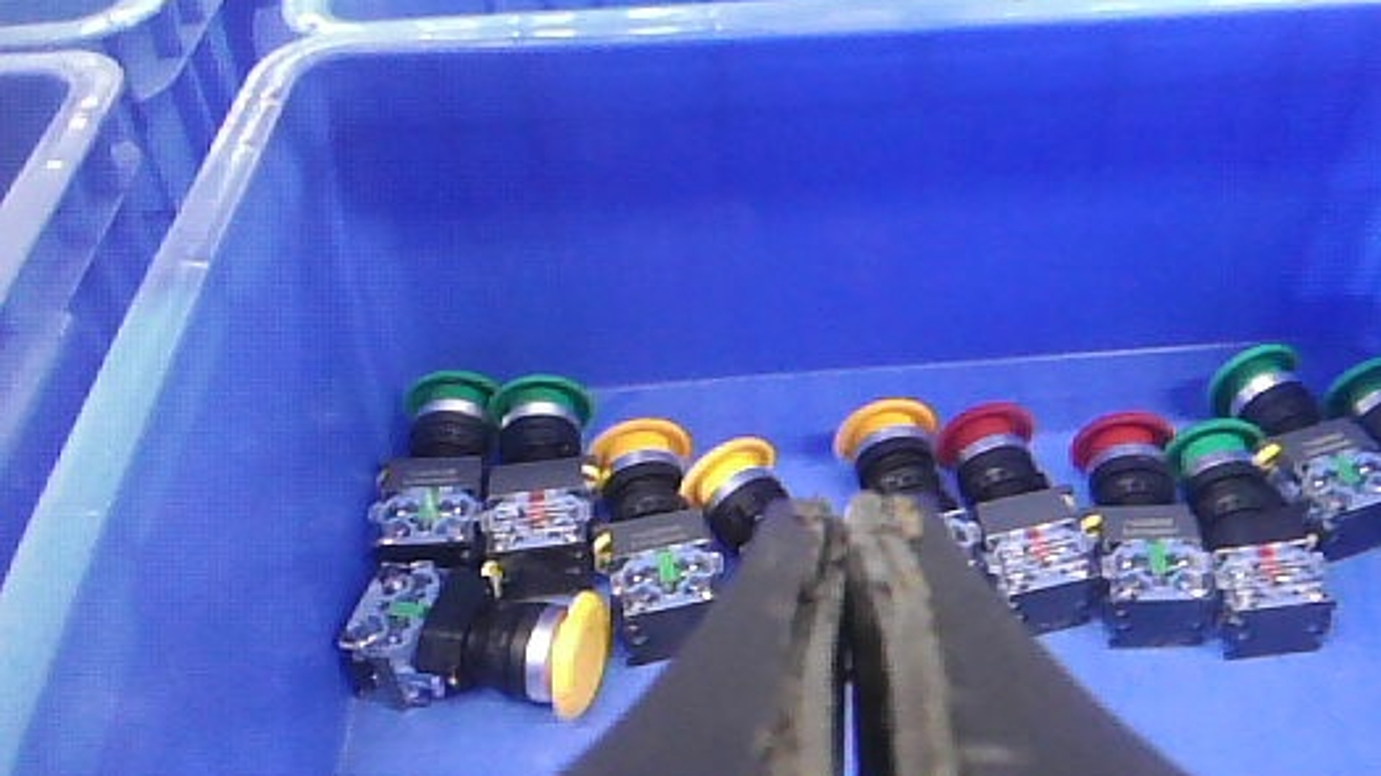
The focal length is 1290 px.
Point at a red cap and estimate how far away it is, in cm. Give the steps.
Pixel: (993, 416)
Endpoints: (938, 444), (1030, 413)
Span in the image = sqrt((1030 - 938)**2 + (444 - 413)**2) = 97 px
Actual span ~ 3.6 cm
Depth = focal length * actual span / span in the image = 1290 * 3.6 / 97 = 47.9 cm
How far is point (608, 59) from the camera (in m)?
0.43
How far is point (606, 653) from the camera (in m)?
0.42
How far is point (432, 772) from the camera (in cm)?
39.5
